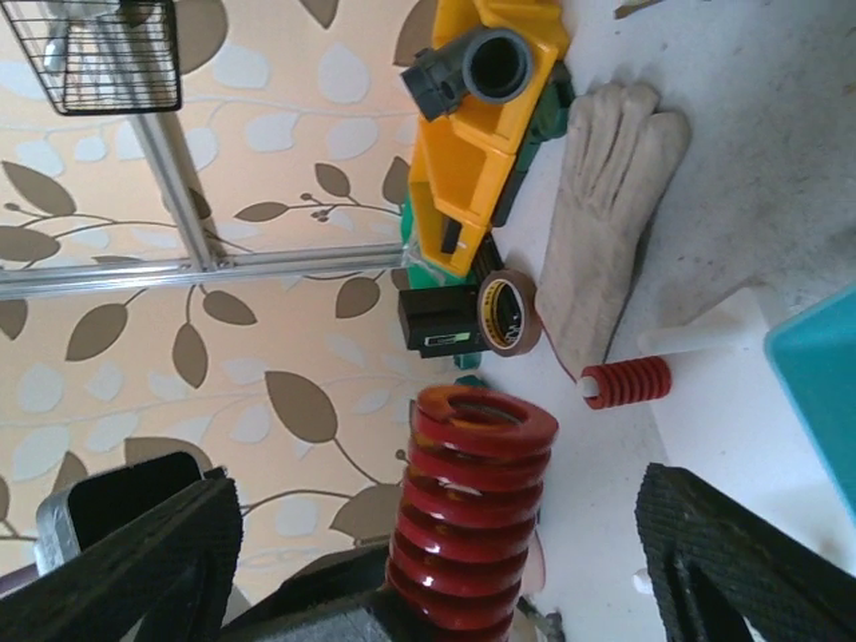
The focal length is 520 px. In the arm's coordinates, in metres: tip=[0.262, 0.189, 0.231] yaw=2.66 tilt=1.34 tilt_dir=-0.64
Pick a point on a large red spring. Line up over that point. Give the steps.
Large red spring: pixel (479, 442)
Going straight down, the gripper lands at: (439, 496)
Error right in the picture ≈ 0.002 m
Error up in the picture ≈ 0.011 m
Picture right, in the arm's axes = (cos(yaw), sin(yaw)) = (cos(2.66), sin(2.66)) = (-0.886, 0.463)
Picture up, in the arm's axes = (-sin(yaw), cos(yaw)) = (-0.463, -0.886)
Move = error right × picture right + error up × picture up = 0.002 × (-0.886, 0.463) + 0.011 × (-0.463, -0.886) = (-0.007, -0.009) m
Target = tip + move = (0.262, 0.189) + (-0.007, -0.009) = (0.255, 0.180) m
Distance to move = √((-0.007)² + (-0.009)²) = 0.011 m
Lined up before moving (within 0.02 m)? 0.011 < 0.02, so yes
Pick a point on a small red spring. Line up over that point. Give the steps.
Small red spring: pixel (639, 380)
Going straight down, the gripper lands at: (439, 496)
Error right in the picture ≈ -0.192 m (measured in the arm's xy plane; from this camera angle, the point appears right of the landing spot)
Error up in the picture ≈ -0.084 m (measured in the arm's xy plane; from this camera angle, the point appears above the landing spot)
Picture right, in the arm's axes = (cos(yaw), sin(yaw)) = (cos(2.66), sin(2.66)) = (-0.886, 0.463)
Picture up, in the arm's axes = (-sin(yaw), cos(yaw)) = (-0.463, -0.886)
Move = error right × picture right + error up × picture up = -0.192 × (-0.886, 0.463) + (-0.084) × (-0.463, -0.886) = (0.209, -0.014) m
Target = tip + move = (0.262, 0.189) + (0.209, -0.014) = (0.471, 0.175) m
Distance to move = √(0.209² + (-0.014)²) = 0.209 m
Lined up before moving (within 0.02 m)? 0.209 ≥ 0.02, so no
